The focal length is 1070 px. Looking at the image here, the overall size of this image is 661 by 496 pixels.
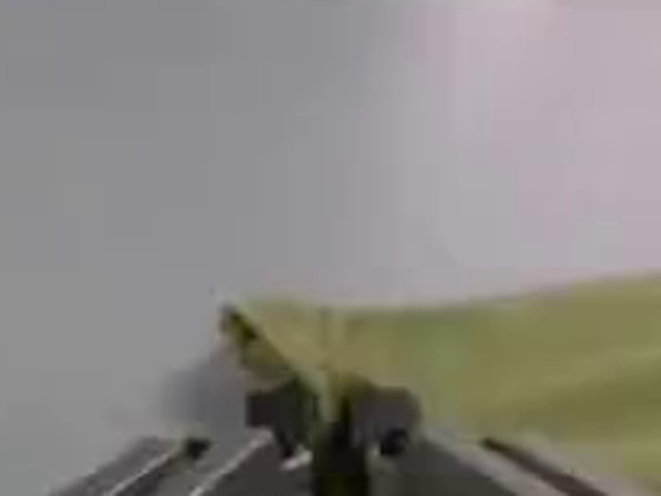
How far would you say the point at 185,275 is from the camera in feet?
0.852

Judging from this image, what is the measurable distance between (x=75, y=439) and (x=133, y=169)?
0.330ft

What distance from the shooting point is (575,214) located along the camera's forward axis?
298 millimetres

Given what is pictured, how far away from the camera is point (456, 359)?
0.787 ft

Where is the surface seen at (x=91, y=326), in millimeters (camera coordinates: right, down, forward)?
(-55, 18, 242)

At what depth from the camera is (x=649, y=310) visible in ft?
0.853

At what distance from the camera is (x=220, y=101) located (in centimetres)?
33.0

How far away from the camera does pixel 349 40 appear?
14.72 inches

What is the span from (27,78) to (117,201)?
7.5cm

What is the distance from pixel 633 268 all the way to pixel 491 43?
13.0cm

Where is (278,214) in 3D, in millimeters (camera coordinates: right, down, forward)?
(-14, -9, 285)

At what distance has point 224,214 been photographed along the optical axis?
0.927 feet

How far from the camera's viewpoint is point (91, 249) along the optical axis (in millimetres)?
264

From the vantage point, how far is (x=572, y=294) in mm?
260

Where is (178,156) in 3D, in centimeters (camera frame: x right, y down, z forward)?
(-4.4, -2.7, 30.2)

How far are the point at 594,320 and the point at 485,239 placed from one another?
4.1cm
